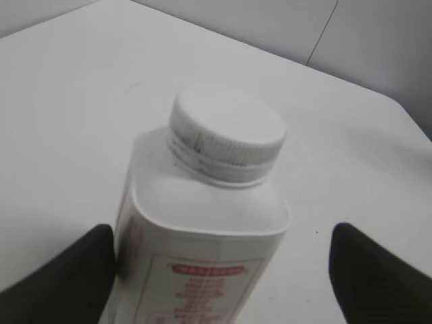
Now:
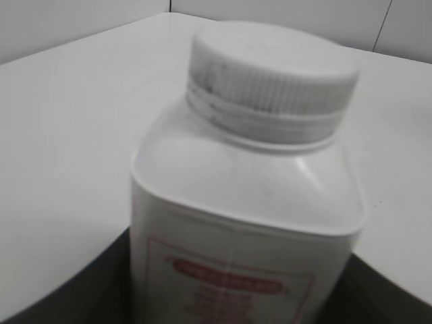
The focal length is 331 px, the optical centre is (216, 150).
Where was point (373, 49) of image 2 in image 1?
[307, 63]
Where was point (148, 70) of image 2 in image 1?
[121, 73]
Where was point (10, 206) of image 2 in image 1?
[45, 238]
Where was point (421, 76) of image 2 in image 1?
[348, 95]
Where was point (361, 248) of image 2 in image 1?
hidden
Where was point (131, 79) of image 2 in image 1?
[110, 84]
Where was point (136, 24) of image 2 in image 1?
[88, 10]
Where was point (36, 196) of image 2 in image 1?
[67, 224]
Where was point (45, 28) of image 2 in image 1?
[3, 12]
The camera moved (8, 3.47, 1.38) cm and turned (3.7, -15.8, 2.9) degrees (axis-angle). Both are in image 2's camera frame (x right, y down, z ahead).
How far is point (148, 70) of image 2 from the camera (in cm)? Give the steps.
In image 1: (121, 73)
Lens distortion: small
Without the rotation = (121, 73) rotated by (-3.7, 15.8, -2.9) degrees = (212, 100)
Parallax in x = 212 − 148 = 64 px
Pixels from centre = 212 − 216 = -4 px
Depth = (focal length × move right − pixels from centre × move ahead) / parallax = (331 × 8 − (-4) × 1.38) / 64 = (2648 − (-5.52)) / 64 = 2653.52 / 64 = 41.5 cm
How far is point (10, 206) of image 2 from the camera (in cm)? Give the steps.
In image 1: (45, 238)
Lens distortion: small
Without the rotation = (45, 238) rotated by (-3.7, 15.8, -2.9) degrees = (151, 258)
Parallax in x = 151 − 10 = 141 px
Pixels from centre = 151 − 216 = -65 px
Depth = (focal length × move right − pixels from centre × move ahead) / parallax = (331 × 8 − (-65) × 1.38) / 141 = (2648 − (-89.7)) / 141 = 2737.7 / 141 = 19.4 cm
